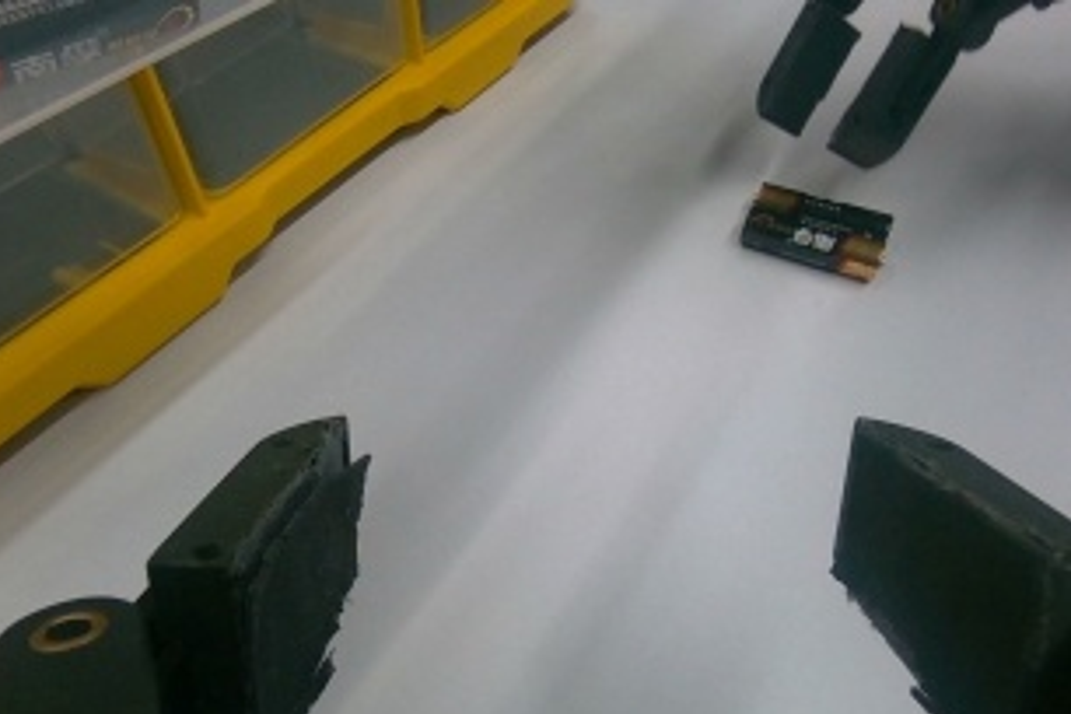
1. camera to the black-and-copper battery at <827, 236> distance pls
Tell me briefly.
The black-and-copper battery at <827, 236> is at a depth of 270 millimeters.
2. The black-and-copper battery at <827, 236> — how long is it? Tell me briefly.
Taking its longest dimension, the black-and-copper battery at <827, 236> measures about 47 millimeters.
